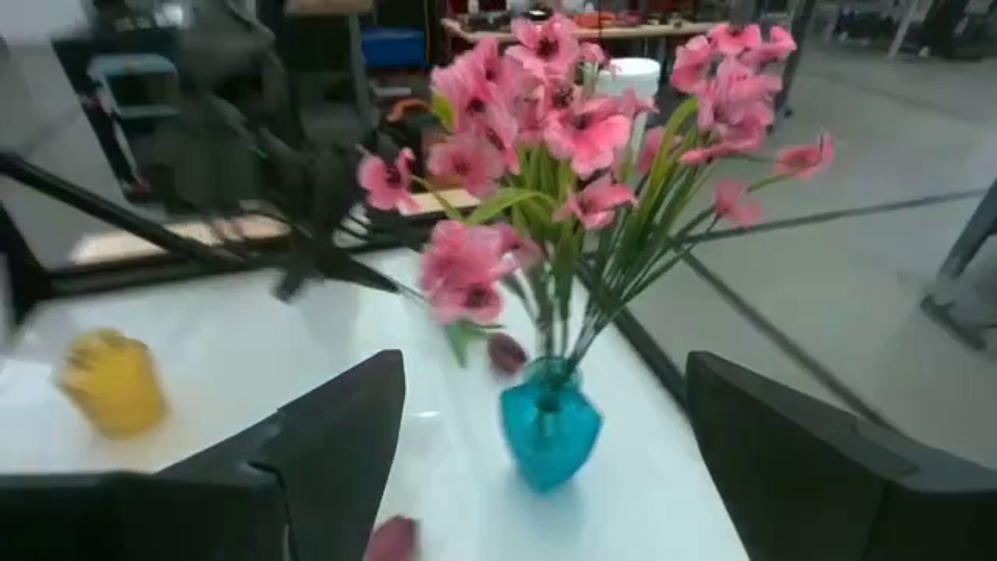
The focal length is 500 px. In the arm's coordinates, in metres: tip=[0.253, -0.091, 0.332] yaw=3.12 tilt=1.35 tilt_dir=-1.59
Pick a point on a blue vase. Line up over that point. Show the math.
Blue vase: at (549, 424)
Spot straight below the gripper: below the image
Error right in the image ≈ 0.027 m
Error up in the image ≈ 0.197 m
Image right, in the arm's axes = (cos(yaw), sin(yaw)) = (cos(3.12), sin(3.12)) = (-1.000, 0.022)
Image up, in the arm's axes = (-sin(yaw), cos(yaw)) = (-0.022, -1.000)
Move = error right × image right + error up × image up = 0.027 × (-1.000, 0.022) + 0.197 × (-0.022, -1.000) = (-0.031, -0.196) m
New position = tip + move = (0.253, -0.091) + (-0.031, -0.196) = (0.222, -0.287) m
Length of the move = √((-0.031)² + (-0.196)²) = 0.198 m
Lined up to begin with (within 0.02 m)? 0.198 ≥ 0.02, so no
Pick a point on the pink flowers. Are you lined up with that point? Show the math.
Pink flowers: at (584, 131)
Spot straight below the gripper: below the image
Error right in the image ≈ 0.027 m
Error up in the image ≈ 0.142 m
Image right, in the arm's axes = (cos(yaw), sin(yaw)) = (cos(3.12), sin(3.12)) = (-1.000, 0.022)
Image up, in the arm's axes = (-sin(yaw), cos(yaw)) = (-0.022, -1.000)
Move = error right × image right + error up × image up = 0.027 × (-1.000, 0.022) + 0.142 × (-0.022, -1.000) = (-0.030, -0.141) m
New position = tip + move = (0.253, -0.091) + (-0.030, -0.141) = (0.223, -0.232) m
Length of the move = √((-0.030)² + (-0.141)²) = 0.144 m
Lined up (within 0.02 m)? 0.144 ≥ 0.02, so no
